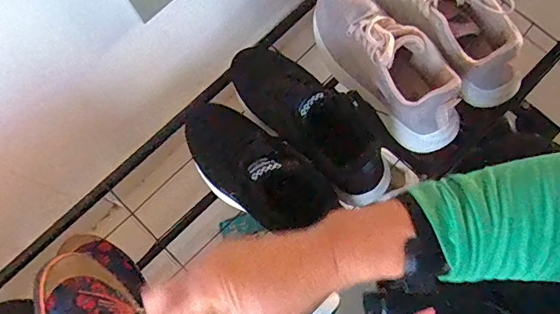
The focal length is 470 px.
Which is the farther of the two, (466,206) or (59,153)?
(59,153)

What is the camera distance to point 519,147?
74.8 cm

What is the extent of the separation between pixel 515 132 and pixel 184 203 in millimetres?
622

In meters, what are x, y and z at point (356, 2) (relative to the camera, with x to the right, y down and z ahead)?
(0.098, -0.195, 0.603)

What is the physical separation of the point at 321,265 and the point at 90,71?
0.521 meters

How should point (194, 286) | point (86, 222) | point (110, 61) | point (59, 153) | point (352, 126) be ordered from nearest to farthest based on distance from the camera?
point (194, 286) < point (352, 126) < point (110, 61) < point (59, 153) < point (86, 222)

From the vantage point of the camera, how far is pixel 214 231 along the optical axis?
86.0 cm

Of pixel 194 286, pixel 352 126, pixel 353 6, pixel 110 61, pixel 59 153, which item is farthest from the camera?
pixel 59 153

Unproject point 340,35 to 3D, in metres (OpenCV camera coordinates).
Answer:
(0.079, -0.155, 0.609)

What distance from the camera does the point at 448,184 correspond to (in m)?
0.327

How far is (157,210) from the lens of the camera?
93.2 cm

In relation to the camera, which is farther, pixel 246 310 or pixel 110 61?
pixel 110 61

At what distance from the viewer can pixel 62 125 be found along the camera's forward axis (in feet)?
2.457

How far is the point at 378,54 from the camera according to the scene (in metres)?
0.535

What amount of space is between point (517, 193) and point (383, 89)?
262 mm

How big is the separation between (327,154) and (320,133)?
1.03 inches

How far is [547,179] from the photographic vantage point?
30.7 cm

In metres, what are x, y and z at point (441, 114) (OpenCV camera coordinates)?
(0.185, -0.048, 0.524)

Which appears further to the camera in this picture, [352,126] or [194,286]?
[352,126]

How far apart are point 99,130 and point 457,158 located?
0.595m

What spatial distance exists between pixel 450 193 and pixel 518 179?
0.157 ft

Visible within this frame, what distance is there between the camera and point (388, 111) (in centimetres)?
56.8

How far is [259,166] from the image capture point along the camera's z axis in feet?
1.581
